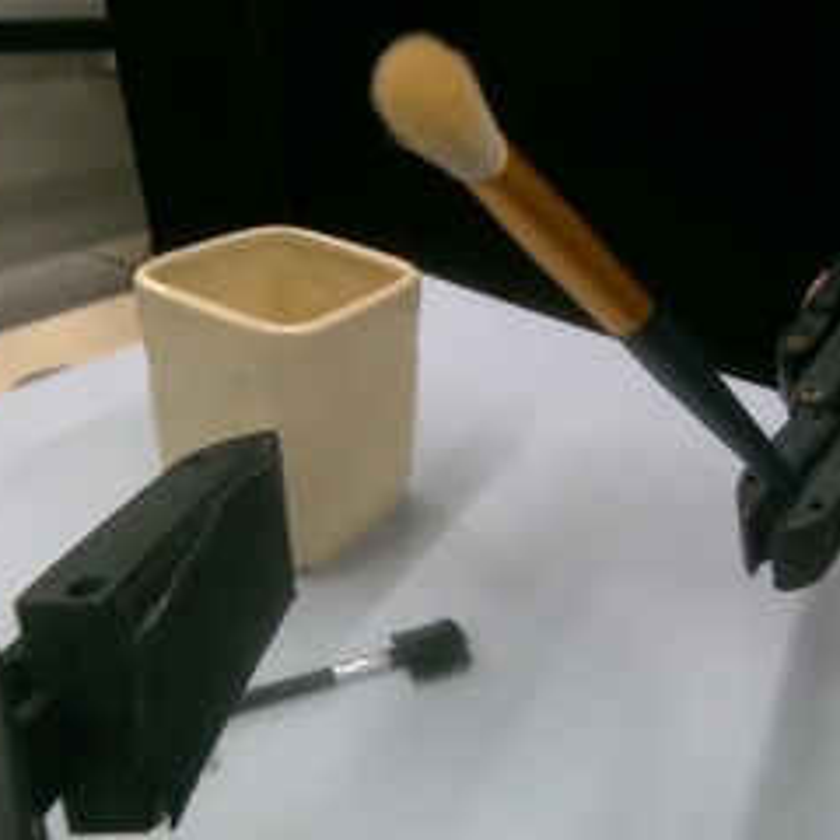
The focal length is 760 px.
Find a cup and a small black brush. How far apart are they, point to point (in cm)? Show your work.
Cup: pixel (288, 302), depth ≈ 33.0 cm
Small black brush: pixel (432, 652), depth ≈ 27.3 cm
Gap in the image plane ≈ 15.2 cm
Depth gap = 33.0 - 27.3 = 5.7 cm
Total distance = √(gap in the image plane² + depth gap²) = √(15.2² + 5.7²) = 16.2 cm
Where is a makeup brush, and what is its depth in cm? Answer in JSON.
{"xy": [425, 89], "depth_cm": 6.6}
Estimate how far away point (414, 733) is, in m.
0.25
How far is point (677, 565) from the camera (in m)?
0.34
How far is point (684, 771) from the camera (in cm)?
24.8
